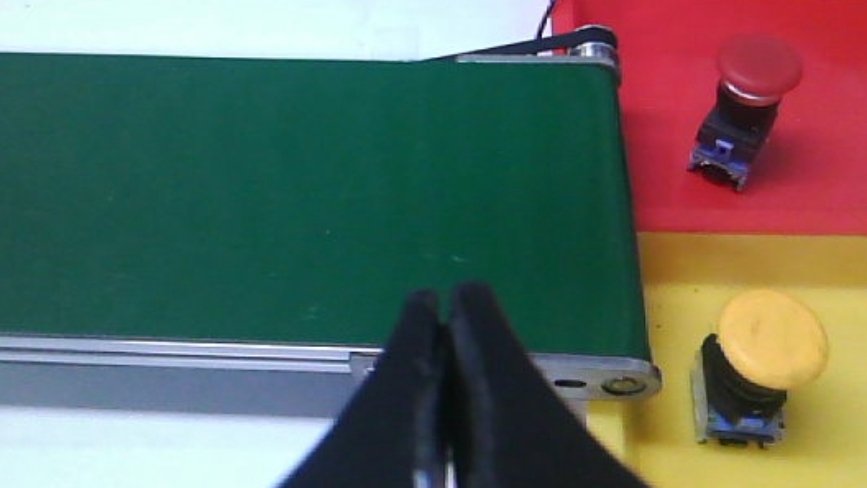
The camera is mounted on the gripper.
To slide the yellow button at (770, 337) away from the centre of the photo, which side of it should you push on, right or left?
left
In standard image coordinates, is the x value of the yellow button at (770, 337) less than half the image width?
no
